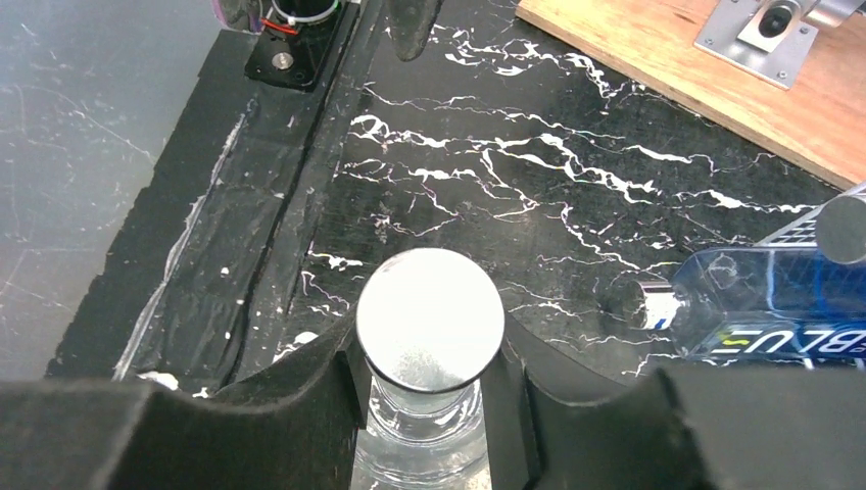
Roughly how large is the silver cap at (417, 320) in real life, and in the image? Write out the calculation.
Real span ≈ 3.2 cm
Opposite edges: (356, 320), (503, 320)
Apparent span = 503 - 356 = 147 px
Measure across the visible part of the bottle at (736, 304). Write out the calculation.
Real span ≈ 7.4 cm
Opposite edges: (736, 248), (736, 357)
Apparent span = 357 - 248 = 109 px
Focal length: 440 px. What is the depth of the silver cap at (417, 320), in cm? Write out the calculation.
Distance = focal length · real span / apparent span = 440 · 3.2 / 147 = 9.6 cm
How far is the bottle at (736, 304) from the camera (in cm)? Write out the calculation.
Distance = focal length · real span / apparent span = 440 · 7.4 / 109 = 29.9 cm
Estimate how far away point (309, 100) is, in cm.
42.0
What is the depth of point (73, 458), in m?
0.030
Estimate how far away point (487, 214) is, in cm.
37.8
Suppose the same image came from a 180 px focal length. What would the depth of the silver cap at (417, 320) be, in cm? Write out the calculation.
Distance = focal length · real span / apparent span = 180 · 3.2 / 147 = 3.9 cm
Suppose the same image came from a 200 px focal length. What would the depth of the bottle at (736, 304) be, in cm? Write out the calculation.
Distance = focal length · real span / apparent span = 200 · 7.4 / 109 = 13.6 cm
